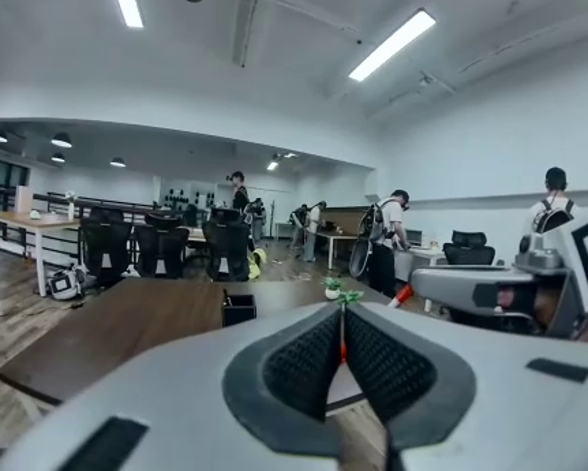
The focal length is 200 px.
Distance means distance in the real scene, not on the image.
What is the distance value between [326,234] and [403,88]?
11.010ft

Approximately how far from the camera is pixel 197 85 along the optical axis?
2594 millimetres

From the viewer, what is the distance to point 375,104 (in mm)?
3042

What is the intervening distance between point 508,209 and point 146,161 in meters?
6.77

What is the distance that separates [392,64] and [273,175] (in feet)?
13.29

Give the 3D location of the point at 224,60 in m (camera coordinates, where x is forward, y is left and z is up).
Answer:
(2.602, 1.270, 2.723)

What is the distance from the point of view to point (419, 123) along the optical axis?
100.92 inches

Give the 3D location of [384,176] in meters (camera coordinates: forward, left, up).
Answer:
(3.458, -1.665, 1.074)

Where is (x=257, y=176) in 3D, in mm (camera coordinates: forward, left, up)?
(5460, 1028, 1558)

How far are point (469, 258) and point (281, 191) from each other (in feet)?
15.87

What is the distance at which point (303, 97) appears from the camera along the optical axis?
302.7cm

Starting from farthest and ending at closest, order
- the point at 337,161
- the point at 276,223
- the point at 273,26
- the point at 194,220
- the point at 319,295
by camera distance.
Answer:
the point at 276,223
the point at 194,220
the point at 337,161
the point at 273,26
the point at 319,295

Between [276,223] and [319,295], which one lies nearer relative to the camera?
[319,295]

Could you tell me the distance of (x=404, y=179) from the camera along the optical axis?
3.00m

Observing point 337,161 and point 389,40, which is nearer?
point 389,40

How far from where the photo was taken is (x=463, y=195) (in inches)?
81.40

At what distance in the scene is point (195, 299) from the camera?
0.83 m

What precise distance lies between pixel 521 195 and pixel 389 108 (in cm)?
258.0

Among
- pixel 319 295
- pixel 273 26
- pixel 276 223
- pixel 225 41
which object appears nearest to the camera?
pixel 319 295

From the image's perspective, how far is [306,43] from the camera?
2073mm

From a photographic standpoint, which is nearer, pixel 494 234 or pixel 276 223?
pixel 494 234

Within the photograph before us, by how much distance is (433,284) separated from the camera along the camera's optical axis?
156mm

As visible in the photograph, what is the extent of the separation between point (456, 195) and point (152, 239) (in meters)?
3.57
